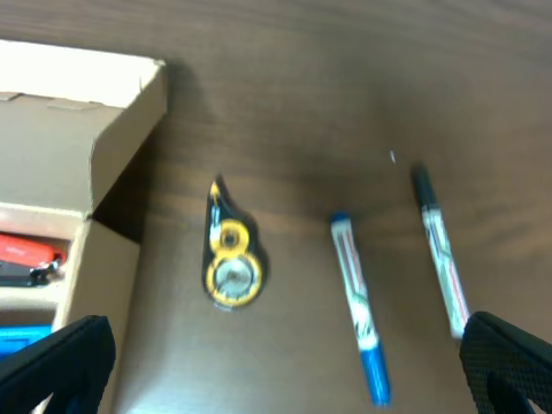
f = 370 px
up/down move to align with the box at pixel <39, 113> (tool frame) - Up: 2.0 centimetres.
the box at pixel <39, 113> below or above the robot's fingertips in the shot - Above.
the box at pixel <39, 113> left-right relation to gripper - Left.
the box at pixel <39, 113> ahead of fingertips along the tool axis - 20.0 centimetres.
